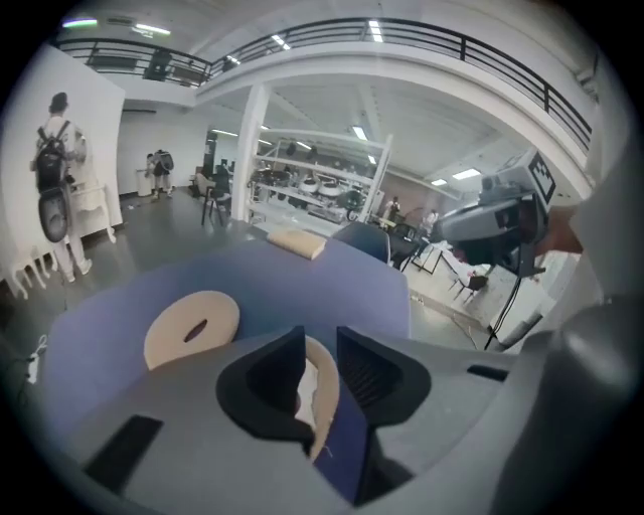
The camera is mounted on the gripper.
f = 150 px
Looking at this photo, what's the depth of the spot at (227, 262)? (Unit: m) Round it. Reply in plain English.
The depth of the spot at (227, 262) is 0.5 meters.

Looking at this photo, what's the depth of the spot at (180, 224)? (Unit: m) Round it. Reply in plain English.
The depth of the spot at (180, 224) is 2.0 meters.

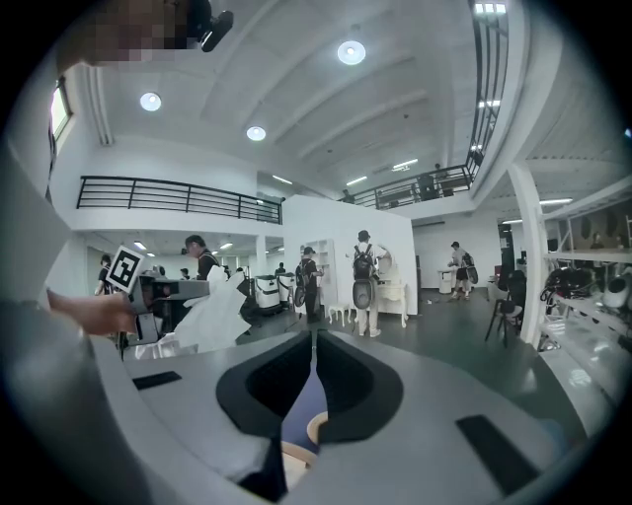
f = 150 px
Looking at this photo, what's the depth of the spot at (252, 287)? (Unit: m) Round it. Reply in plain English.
The depth of the spot at (252, 287) is 4.0 meters.

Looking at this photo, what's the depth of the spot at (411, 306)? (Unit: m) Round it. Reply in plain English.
The depth of the spot at (411, 306) is 2.7 meters.

